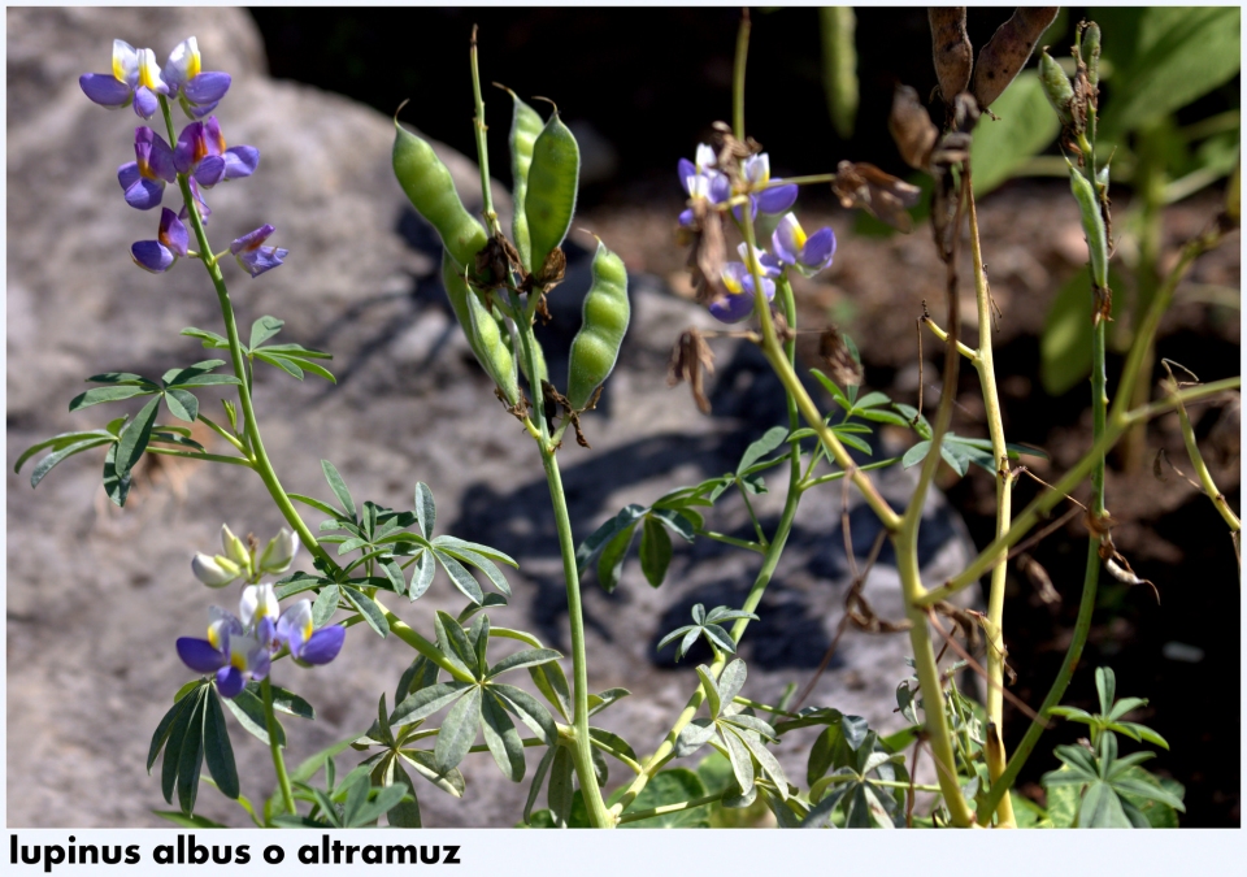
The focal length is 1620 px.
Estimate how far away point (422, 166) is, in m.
0.806
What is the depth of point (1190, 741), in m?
1.130
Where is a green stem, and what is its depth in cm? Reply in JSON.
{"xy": [1003, 519], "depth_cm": 79.1}
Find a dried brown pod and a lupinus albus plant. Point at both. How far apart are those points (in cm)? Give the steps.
Dried brown pod: pixel (1009, 51), depth ≈ 75.7 cm
Lupinus albus plant: pixel (544, 409), depth ≈ 77.9 cm
Difference across the image ≈ 27.5 cm
Depth difference = 77.9 - 75.7 = 2.2 cm
Distance = √(difference across the image² + depth difference²) = √(27.5² + 2.2²) = 27.6 cm
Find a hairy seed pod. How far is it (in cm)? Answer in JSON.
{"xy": [520, 172], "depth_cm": 83.1}
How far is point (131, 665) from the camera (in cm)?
124.5
